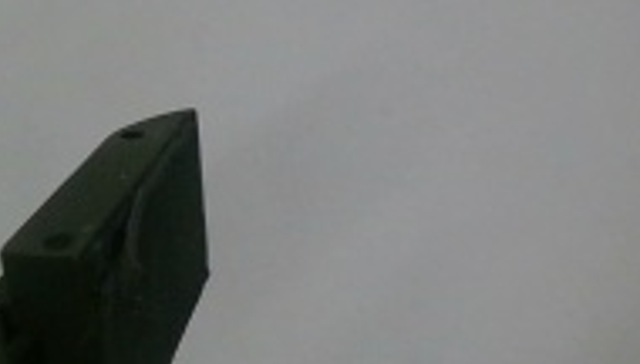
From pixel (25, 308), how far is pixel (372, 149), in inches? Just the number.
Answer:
6.3
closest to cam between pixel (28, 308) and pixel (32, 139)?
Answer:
pixel (28, 308)
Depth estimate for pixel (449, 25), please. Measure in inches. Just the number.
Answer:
9.8
